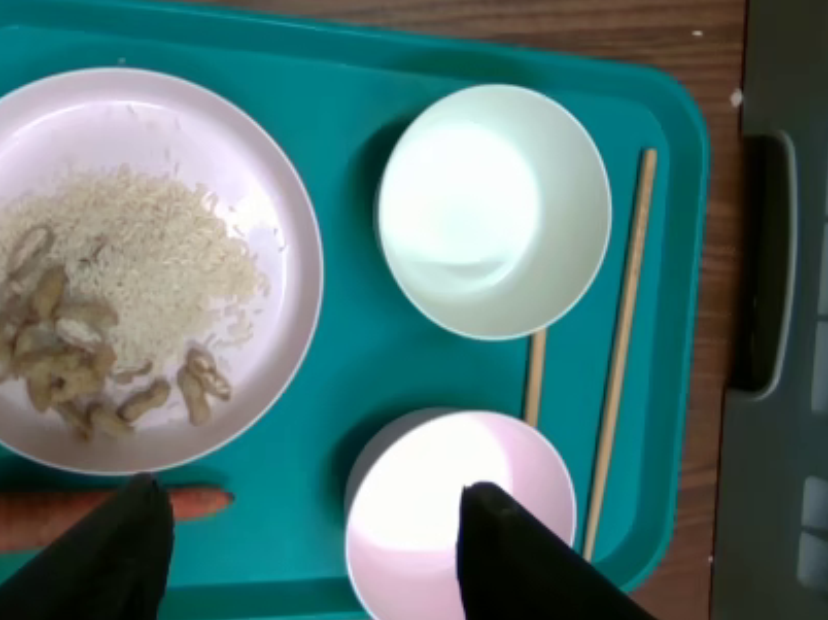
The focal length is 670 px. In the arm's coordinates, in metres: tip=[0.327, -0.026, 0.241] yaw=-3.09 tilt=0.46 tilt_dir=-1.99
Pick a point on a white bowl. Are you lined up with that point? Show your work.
White bowl: pixel (495, 200)
Spot straight below the gripper: (207, 314)
Offset right in the picture ≈ 0.152 m
Offset up in the picture ≈ 0.059 m
Picture right, in the arm's axes = (cos(yaw), sin(yaw)) = (cos(-3.09), sin(-3.09)) = (-0.999, -0.052)
Picture up, in the arm's axes = (-sin(yaw), cos(yaw)) = (0.052, -0.999)
Move = offset right * picture right + offset up * picture up = 0.152 * (-0.999, -0.052) + 0.059 * (0.052, -0.999) = (-0.149, -0.067) m
New position = tip + move = (0.327, -0.026) + (-0.149, -0.067) = (0.178, -0.093) m
Length of the move = sqrt((-0.149)^2 + (-0.067)^2) = 0.163 m
Lined up (within 0.02 m)? 0.163 >= 0.02, so no
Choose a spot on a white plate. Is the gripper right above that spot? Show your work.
White plate: pixel (97, 118)
Spot straight below the gripper: (207, 314)
Offset right in the picture ≈ -0.051 m
Offset up in the picture ≈ 0.093 m
Picture right, in the arm's axes = (cos(yaw), sin(yaw)) = (cos(-3.09), sin(-3.09)) = (-0.999, -0.052)
Picture up, in the arm's axes = (-sin(yaw), cos(yaw)) = (0.052, -0.999)
Move = offset right * picture right + offset up * picture up = -0.051 * (-0.999, -0.052) + 0.093 * (0.052, -0.999) = (0.056, -0.090) m
New position = tip + move = (0.327, -0.026) + (0.056, -0.090) = (0.383, -0.116) m
Length of the move = sqrt(0.056^2 + (-0.090)^2) = 0.106 m
Lined up (within 0.02 m)? 0.106 >= 0.02, so no
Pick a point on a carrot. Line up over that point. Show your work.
Carrot: pixel (11, 520)
Spot straight below the gripper: (207, 314)
Offset right in the picture ≈ -0.088 m
Offset up in the picture ≈ -0.090 m
Picture right, in the arm's axes = (cos(yaw), sin(yaw)) = (cos(-3.09), sin(-3.09)) = (-0.999, -0.052)
Picture up, in the arm's axes = (-sin(yaw), cos(yaw)) = (0.052, -0.999)
Move = offset right * picture right + offset up * picture up = -0.088 * (-0.999, -0.052) + (-0.090) * (0.052, -0.999) = (0.083, 0.094) m
New position = tip + move = (0.327, -0.026) + (0.083, 0.094) = (0.410, 0.068) m
Length of the move = sqrt(0.083^2 + 0.094^2) = 0.125 m
Lined up before the move (within 0.02 m)? 0.125 >= 0.02, so no
